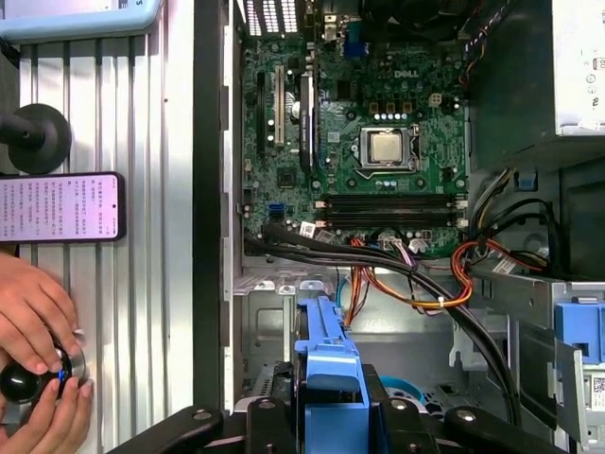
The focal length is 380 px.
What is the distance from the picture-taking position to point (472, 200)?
0.413 m

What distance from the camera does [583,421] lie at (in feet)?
0.750

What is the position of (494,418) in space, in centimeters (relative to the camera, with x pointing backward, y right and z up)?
(-10.3, 5.4, -5.2)

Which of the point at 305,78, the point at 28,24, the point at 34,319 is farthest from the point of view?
the point at 28,24

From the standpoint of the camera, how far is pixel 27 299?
0.395 meters

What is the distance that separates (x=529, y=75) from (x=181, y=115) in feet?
1.158

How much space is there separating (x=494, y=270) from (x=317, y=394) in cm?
30.5

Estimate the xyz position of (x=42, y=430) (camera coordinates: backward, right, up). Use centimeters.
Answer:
(-37.6, -26.5, -20.2)

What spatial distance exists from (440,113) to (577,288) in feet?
0.757

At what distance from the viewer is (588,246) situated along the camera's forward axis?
14.52 inches

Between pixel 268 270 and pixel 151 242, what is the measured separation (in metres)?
0.142

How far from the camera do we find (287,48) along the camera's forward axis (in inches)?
16.34

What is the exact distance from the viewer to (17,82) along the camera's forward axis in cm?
44.8

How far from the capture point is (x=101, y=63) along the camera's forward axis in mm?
440

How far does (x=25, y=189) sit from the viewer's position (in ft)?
1.404

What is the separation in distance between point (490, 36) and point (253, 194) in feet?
0.936

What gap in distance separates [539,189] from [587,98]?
0.165 meters

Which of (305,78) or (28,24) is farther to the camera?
(28,24)

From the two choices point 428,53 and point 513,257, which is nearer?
point 513,257

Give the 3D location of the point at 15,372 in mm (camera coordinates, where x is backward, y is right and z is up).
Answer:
(-387, -300, -147)

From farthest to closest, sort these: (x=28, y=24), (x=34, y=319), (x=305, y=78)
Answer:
(x=28, y=24) > (x=34, y=319) > (x=305, y=78)

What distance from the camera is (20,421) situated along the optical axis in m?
0.416
